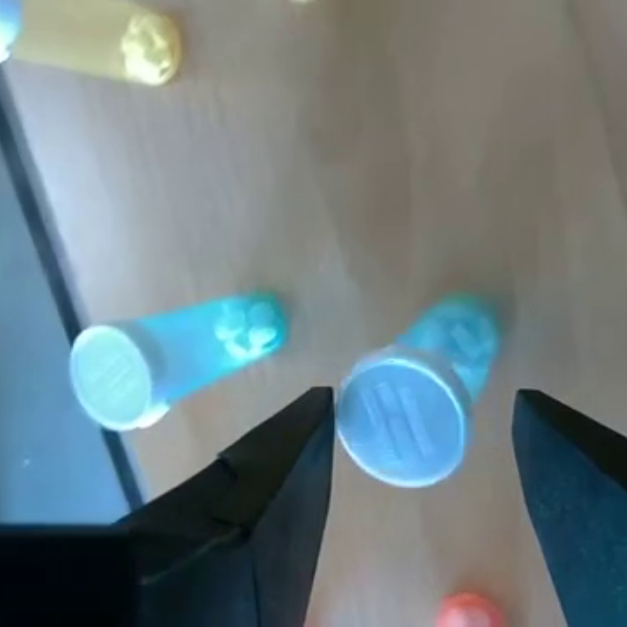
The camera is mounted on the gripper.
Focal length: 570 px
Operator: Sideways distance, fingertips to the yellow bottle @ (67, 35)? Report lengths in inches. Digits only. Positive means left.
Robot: 3.7
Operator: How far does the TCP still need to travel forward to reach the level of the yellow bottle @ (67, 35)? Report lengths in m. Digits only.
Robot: 0.067
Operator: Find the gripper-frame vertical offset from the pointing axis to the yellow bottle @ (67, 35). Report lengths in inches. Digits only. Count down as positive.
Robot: -3.0
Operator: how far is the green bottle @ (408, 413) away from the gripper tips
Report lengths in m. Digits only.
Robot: 0.013
